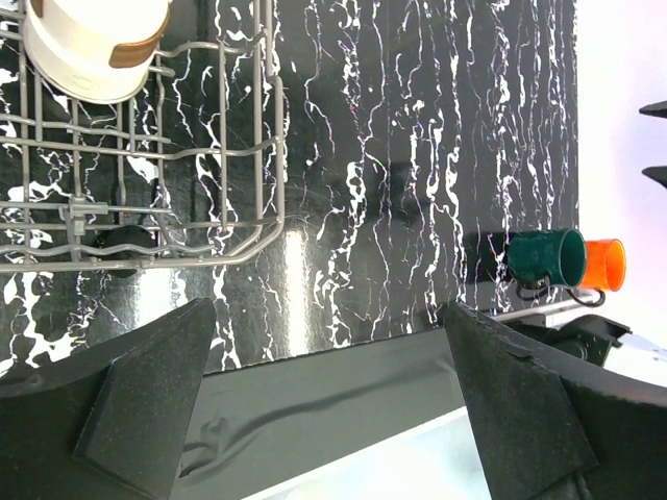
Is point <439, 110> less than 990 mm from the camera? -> yes
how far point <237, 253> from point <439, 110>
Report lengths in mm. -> Estimated: 368 mm.
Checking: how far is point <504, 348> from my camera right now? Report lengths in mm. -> It's about 99 mm away.
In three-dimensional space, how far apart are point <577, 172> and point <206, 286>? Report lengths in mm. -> Estimated: 750 mm.
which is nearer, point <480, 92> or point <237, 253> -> Point <237, 253> is the nearer one.
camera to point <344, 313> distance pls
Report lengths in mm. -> Depth: 446 mm.
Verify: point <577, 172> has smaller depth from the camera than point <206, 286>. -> no
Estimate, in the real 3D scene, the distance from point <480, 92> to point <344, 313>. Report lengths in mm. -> Approximately 394 mm.
